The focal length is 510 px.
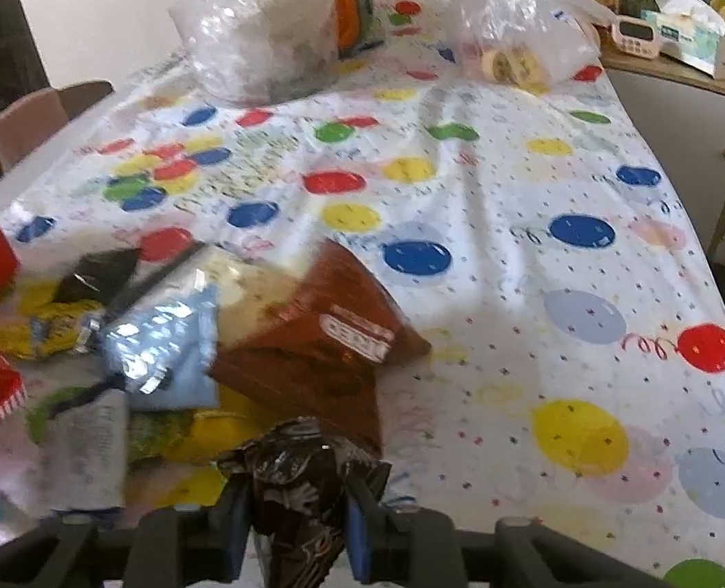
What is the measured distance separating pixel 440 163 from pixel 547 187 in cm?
9.2

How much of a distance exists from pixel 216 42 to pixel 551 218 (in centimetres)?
41.9

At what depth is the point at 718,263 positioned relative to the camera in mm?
790

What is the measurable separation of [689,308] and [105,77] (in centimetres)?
130.5

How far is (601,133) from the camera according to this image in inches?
18.66

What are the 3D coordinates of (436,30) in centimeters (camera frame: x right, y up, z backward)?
(12.8, 42.7, -74.1)

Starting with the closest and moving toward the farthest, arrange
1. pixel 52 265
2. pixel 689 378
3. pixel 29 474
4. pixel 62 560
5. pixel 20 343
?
pixel 62 560
pixel 29 474
pixel 689 378
pixel 20 343
pixel 52 265

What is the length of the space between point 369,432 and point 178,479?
9.3 cm

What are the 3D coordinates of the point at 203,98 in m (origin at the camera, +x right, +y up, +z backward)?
(-0.207, 0.273, -0.637)

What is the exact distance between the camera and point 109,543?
7.7 centimetres

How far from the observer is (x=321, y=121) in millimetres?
513

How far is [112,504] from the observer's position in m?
0.183

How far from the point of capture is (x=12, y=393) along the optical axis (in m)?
0.175

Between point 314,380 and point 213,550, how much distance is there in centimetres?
12.2

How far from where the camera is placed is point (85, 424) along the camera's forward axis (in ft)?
0.688

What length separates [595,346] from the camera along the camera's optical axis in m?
0.264

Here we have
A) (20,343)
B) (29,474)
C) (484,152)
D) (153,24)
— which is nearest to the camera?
(29,474)

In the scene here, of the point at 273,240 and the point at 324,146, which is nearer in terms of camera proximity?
the point at 273,240

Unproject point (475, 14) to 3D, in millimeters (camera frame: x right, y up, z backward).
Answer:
(145, 341, -543)

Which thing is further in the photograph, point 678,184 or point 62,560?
point 678,184

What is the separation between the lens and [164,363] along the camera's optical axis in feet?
0.756

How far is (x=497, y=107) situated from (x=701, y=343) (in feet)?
1.176

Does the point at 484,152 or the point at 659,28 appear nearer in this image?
the point at 484,152
